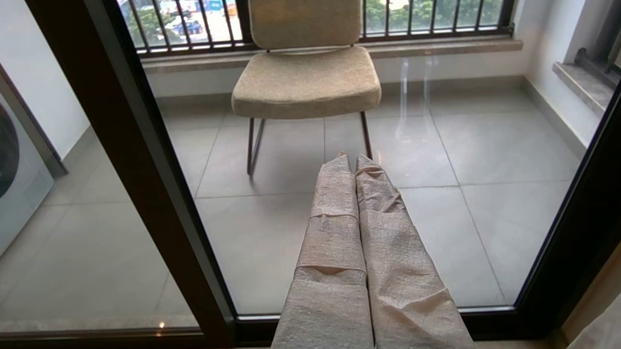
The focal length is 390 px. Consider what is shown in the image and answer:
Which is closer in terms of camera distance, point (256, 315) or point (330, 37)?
point (256, 315)

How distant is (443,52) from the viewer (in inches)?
72.90

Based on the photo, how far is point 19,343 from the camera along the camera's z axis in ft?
3.63

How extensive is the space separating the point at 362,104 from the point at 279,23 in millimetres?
487

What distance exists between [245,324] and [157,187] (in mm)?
573

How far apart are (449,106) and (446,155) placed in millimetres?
354

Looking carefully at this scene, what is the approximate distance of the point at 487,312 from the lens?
1058 mm

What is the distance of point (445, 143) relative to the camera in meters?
1.66

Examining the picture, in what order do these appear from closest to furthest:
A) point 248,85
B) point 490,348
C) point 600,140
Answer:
point 600,140 → point 490,348 → point 248,85

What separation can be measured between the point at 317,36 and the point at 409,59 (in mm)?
530

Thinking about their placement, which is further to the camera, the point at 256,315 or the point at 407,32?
the point at 407,32

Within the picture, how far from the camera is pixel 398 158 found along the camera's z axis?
161.9 centimetres

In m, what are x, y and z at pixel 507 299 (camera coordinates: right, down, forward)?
(0.566, 0.361, 1.089)

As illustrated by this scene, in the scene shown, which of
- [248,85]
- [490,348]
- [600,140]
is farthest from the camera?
[248,85]

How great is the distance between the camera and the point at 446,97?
1873 mm

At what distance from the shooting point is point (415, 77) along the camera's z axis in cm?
192.5

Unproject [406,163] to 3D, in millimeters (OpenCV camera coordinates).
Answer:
(391, -44, 1593)

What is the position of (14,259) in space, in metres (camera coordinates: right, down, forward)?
(-0.805, 0.230, 1.057)

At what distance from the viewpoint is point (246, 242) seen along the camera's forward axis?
132.3cm

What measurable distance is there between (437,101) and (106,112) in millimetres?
1555

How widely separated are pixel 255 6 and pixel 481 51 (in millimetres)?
1065

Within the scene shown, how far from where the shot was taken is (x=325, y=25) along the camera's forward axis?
62.23 inches

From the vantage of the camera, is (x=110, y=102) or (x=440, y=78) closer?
(x=110, y=102)
